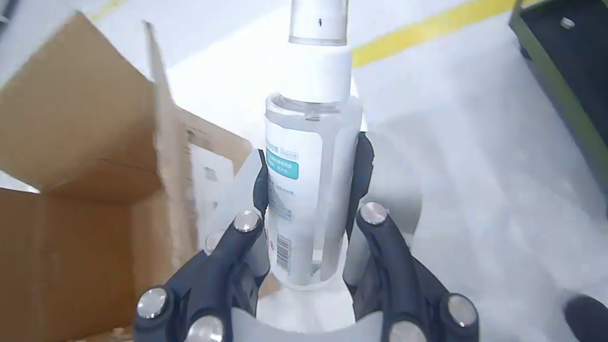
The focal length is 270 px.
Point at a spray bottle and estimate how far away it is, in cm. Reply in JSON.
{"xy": [314, 118], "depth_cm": 9.3}
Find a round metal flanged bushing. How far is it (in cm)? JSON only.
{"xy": [151, 304], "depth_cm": 6.8}
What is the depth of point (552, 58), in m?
0.710
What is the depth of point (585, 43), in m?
0.689
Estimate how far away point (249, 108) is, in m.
0.475
